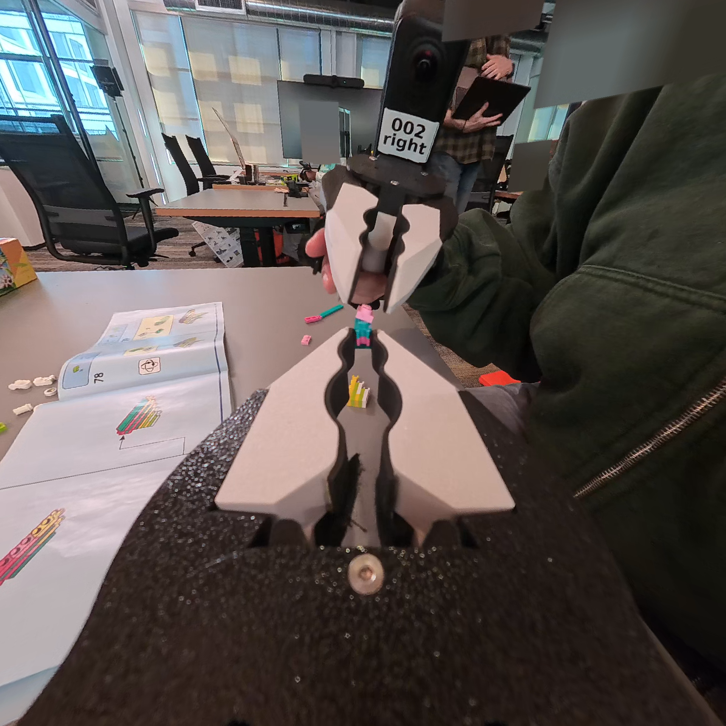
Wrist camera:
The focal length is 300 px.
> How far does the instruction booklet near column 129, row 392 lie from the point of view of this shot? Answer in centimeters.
24.6cm.
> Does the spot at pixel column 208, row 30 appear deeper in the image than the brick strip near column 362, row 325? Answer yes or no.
Yes.
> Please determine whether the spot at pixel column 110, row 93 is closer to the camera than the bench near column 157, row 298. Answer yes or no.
No.
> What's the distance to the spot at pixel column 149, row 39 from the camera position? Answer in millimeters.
4909mm.
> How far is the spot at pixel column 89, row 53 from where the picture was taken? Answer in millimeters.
4443mm.
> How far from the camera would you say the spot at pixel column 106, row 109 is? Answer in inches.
187.9in.
